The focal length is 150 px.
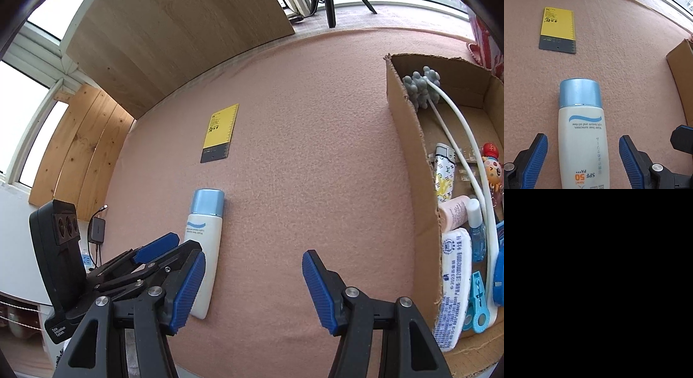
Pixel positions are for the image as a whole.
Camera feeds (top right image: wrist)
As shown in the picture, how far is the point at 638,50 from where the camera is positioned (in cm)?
26.1

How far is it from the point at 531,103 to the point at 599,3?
253 mm

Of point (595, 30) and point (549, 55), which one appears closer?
point (549, 55)

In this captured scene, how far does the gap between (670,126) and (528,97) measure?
0.206 m

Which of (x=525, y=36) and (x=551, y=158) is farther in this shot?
(x=525, y=36)

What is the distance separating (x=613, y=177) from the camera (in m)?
0.147

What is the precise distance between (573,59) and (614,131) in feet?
0.329

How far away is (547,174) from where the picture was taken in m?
0.120

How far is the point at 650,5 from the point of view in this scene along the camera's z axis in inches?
17.28

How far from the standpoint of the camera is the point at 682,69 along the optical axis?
0.260 m

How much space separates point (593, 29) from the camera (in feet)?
0.752

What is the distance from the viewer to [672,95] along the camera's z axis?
0.256m

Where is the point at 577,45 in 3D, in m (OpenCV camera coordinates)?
(-0.027, -0.066, 0.199)

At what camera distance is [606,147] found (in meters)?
0.130

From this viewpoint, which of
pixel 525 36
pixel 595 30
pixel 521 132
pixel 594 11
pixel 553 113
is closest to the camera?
pixel 521 132

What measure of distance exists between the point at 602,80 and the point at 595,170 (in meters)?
0.111

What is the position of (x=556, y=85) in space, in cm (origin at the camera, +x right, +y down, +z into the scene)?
(-4.5, -1.0, 16.1)

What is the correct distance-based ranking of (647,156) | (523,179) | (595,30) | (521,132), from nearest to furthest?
(523,179)
(647,156)
(521,132)
(595,30)

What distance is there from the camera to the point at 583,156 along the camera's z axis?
0.115 metres

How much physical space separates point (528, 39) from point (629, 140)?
160 millimetres

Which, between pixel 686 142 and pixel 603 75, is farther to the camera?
pixel 603 75

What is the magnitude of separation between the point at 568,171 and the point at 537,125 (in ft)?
0.173

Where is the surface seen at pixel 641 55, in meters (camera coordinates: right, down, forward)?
(0.076, -0.067, 0.257)
